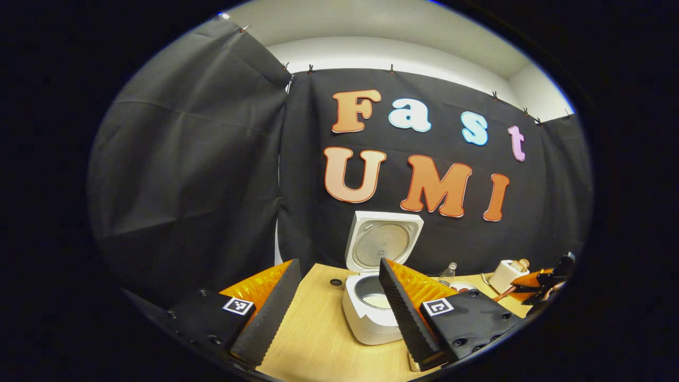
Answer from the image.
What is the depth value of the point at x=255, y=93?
Approx. 62.7 cm.
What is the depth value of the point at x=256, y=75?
Approx. 57.7 cm.
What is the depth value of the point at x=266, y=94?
Approx. 71.0 cm.
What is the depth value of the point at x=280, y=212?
Approx. 96.6 cm.
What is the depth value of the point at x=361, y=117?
Approx. 81.8 cm.
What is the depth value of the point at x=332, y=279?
Approx. 68.4 cm.
